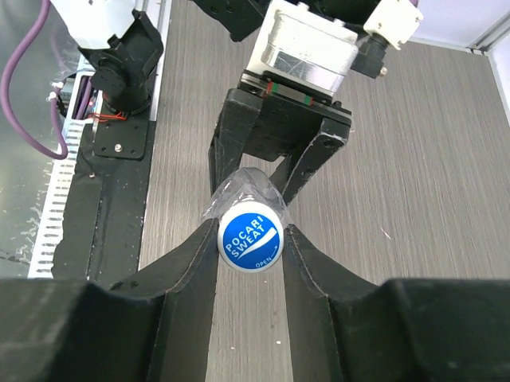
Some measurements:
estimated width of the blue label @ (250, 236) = 23 millimeters.
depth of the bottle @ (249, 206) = 131 millimeters.
